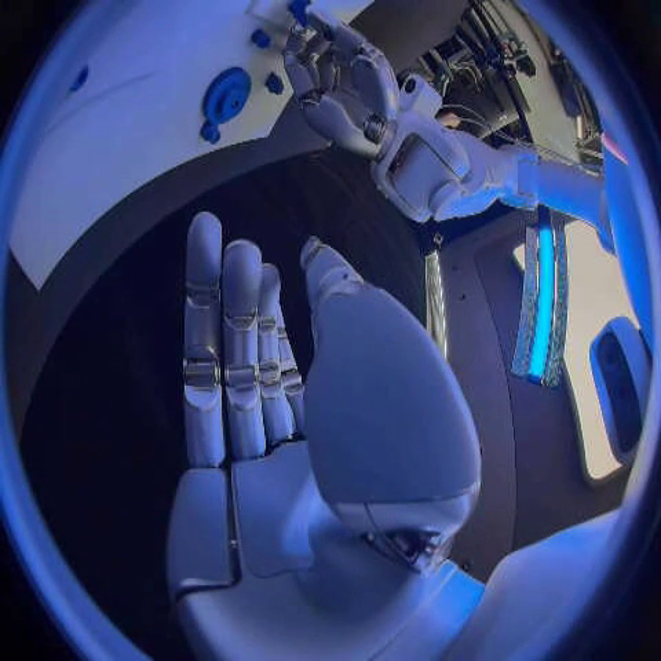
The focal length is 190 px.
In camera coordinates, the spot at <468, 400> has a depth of 1199 mm.
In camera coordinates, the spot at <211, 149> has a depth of 187 mm.
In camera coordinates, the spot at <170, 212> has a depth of 217 mm.
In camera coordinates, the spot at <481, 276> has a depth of 1600 mm.
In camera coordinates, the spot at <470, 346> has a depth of 1400 mm.
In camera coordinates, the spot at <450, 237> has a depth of 2185 mm.
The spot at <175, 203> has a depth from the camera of 214 mm.
